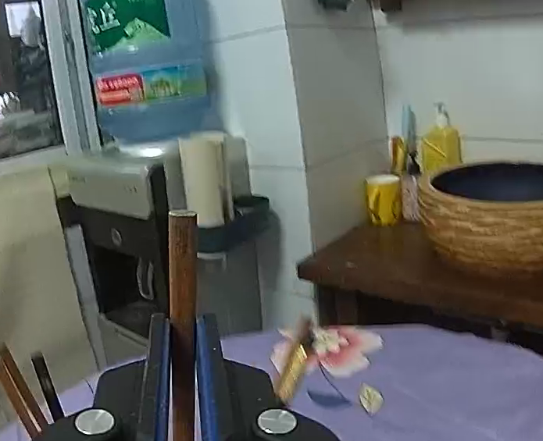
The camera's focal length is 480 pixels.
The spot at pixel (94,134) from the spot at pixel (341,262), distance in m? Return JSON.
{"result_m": 0.709}
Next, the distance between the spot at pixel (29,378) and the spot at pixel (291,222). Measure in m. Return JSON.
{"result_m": 0.764}
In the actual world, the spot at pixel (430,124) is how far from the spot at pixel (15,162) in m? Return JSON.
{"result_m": 1.057}
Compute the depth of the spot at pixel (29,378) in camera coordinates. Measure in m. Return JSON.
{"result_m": 1.062}
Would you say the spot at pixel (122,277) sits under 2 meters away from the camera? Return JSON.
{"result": true}
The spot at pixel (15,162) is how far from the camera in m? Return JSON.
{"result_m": 1.032}
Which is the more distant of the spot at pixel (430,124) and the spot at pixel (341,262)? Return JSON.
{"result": "spot at pixel (430,124)"}
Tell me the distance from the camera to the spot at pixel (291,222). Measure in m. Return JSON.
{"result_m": 1.082}
